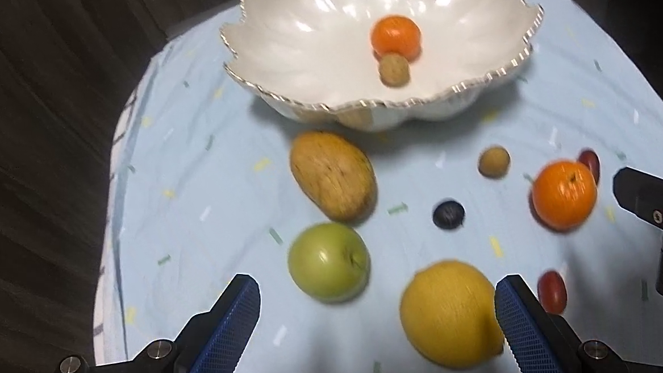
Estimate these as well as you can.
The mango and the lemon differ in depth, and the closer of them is the lemon.
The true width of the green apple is 5 cm.
